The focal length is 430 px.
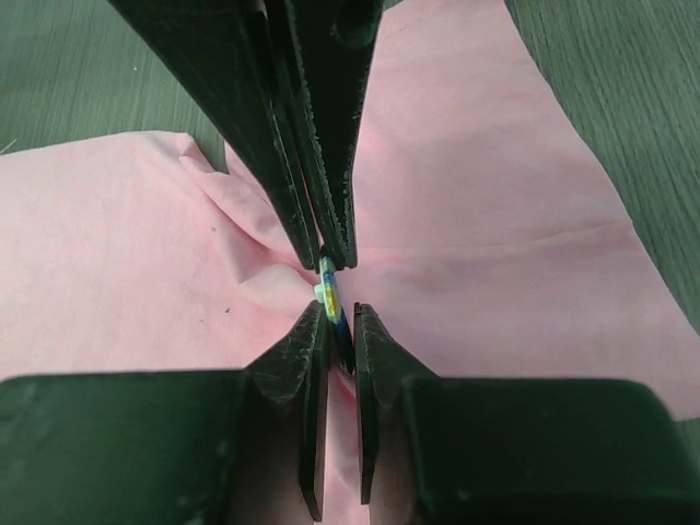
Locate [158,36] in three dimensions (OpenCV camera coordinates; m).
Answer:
(-0.033, -0.039, 0.073)

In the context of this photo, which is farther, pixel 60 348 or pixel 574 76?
pixel 60 348

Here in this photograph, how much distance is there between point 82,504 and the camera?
2.9cm

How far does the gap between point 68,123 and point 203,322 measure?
21.6 cm

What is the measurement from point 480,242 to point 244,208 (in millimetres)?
131

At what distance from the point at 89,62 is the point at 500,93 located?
323mm

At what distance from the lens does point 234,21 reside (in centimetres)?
7.3

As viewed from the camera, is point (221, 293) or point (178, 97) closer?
point (221, 293)

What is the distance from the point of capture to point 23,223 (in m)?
0.303

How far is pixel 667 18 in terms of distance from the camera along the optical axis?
22.2 cm

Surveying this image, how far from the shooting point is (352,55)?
0.270ft

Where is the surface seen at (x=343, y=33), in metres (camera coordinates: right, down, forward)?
(-0.001, -0.042, 0.078)

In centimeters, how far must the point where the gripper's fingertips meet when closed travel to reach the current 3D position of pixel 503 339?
8.3

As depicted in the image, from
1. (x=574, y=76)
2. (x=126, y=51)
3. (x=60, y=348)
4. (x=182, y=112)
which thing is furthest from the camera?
(x=126, y=51)

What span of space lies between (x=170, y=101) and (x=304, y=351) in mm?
275

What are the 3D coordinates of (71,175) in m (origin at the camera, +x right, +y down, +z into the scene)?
(-0.202, -0.062, 0.305)

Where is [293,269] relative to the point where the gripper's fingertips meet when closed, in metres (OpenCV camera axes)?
(-0.028, -0.014, 0.078)

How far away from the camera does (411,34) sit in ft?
0.863

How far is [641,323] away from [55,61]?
0.457m

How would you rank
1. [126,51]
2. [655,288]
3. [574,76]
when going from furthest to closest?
1. [126,51]
2. [574,76]
3. [655,288]

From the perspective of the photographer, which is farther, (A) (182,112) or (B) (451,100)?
(A) (182,112)

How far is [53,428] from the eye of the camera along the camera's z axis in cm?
3.3

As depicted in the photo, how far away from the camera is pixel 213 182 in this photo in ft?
0.844

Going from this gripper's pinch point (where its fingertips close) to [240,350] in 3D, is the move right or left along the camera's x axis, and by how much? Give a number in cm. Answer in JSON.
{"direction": "left", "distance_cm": 5.6}

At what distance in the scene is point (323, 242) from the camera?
0.132 meters

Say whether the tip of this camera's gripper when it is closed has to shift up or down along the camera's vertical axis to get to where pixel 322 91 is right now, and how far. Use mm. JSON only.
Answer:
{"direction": "up", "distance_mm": 53}

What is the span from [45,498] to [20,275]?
1.078 feet
